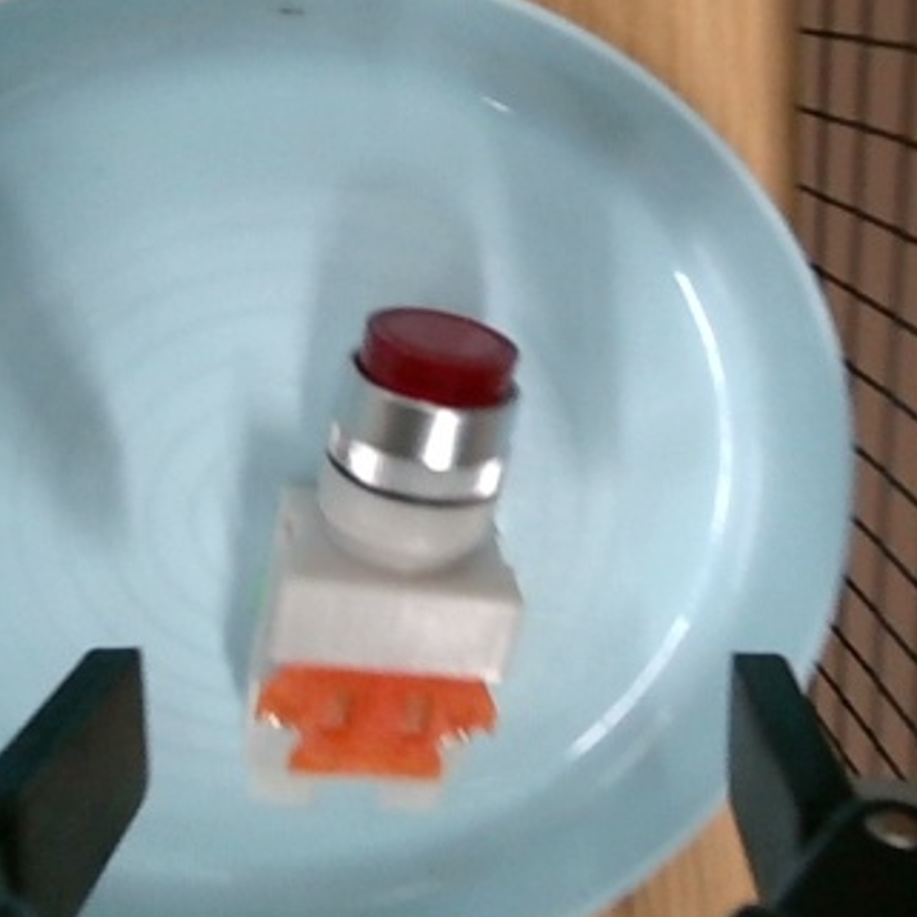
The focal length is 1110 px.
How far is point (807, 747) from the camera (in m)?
0.125
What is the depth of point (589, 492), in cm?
19.3
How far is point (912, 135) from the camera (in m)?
0.151
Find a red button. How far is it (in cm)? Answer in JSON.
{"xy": [424, 352], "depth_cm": 15.7}
